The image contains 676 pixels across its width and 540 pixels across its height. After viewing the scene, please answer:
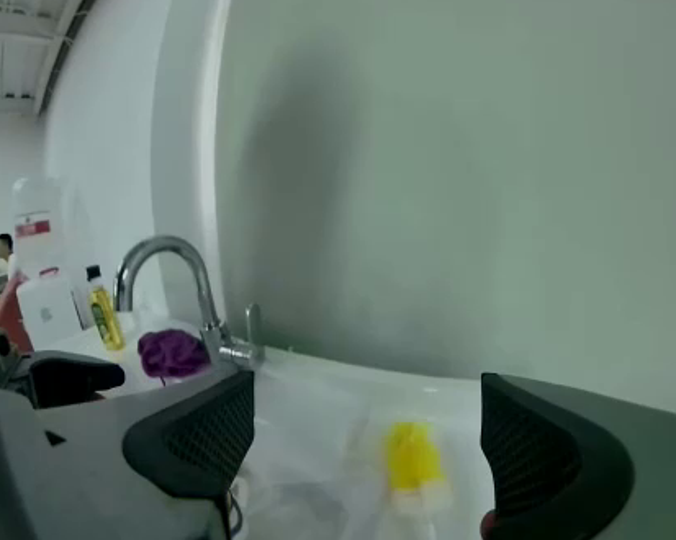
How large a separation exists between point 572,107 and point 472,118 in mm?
169

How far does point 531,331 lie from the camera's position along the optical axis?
349mm

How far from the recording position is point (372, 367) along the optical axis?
50.0 cm

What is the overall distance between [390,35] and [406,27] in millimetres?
33

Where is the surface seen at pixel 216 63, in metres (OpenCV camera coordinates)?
(-0.339, -0.535, 0.506)

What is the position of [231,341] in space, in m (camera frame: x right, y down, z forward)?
(-0.170, 0.114, 0.382)

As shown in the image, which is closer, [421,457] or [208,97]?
[421,457]

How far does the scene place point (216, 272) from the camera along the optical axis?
2.123 ft

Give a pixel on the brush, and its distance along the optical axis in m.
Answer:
(414,455), 0.229 m

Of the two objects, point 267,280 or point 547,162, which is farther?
point 267,280

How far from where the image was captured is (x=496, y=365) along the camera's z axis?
38.9cm

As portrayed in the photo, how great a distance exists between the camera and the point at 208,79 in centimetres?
51.8

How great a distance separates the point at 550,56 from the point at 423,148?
0.28 m

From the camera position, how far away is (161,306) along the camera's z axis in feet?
1.84

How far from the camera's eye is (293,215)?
498 mm

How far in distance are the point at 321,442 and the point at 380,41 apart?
2.112ft

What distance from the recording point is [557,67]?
224mm

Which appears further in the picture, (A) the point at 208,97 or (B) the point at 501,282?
(A) the point at 208,97
